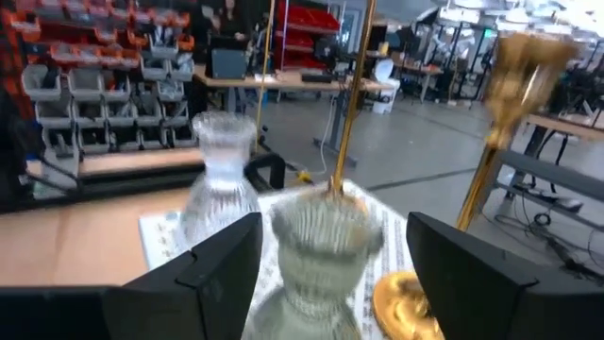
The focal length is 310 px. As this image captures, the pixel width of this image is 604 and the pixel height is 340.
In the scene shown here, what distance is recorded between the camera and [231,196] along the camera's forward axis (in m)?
0.199

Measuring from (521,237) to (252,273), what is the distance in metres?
2.703

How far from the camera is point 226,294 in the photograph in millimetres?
73

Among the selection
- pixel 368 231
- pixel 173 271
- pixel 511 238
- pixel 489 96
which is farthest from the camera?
pixel 511 238

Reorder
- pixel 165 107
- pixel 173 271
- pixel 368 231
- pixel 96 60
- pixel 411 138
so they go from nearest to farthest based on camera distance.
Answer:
pixel 173 271 < pixel 368 231 < pixel 96 60 < pixel 165 107 < pixel 411 138

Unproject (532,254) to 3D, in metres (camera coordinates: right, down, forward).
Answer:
(1.540, 0.553, 2.032)

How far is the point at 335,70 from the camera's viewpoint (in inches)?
121.78

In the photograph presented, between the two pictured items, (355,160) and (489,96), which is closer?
(489,96)

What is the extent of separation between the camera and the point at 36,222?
16.45 inches

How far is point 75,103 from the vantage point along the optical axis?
5.658ft

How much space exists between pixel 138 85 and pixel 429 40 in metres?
5.257

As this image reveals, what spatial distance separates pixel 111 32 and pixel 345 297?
7.022 feet

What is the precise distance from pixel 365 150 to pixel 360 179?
0.788 metres

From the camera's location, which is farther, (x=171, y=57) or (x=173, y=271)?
(x=171, y=57)

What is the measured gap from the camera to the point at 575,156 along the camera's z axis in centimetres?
278.3

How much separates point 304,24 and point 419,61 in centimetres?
232.6

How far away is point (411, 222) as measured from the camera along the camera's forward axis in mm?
104

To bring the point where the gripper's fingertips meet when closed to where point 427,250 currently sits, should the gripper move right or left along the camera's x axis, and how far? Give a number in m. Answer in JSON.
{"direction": "right", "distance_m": 0.026}

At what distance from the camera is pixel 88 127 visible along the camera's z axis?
1.791 metres

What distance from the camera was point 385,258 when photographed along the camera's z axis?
0.756 ft

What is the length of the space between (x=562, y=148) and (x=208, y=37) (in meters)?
2.882

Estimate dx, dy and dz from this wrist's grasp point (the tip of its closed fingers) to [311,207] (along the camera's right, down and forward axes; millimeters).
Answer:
(-7, -5, 4)

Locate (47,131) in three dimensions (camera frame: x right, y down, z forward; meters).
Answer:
(-1.455, -0.230, 1.717)

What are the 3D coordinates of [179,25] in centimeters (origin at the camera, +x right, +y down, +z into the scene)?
(-75.9, -90.1, 185.8)

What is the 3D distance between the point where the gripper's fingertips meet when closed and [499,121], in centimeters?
9.1

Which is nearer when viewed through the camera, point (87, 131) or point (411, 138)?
point (87, 131)

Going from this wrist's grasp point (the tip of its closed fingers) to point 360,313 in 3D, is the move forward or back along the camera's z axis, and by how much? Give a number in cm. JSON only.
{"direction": "forward", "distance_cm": 7.2}
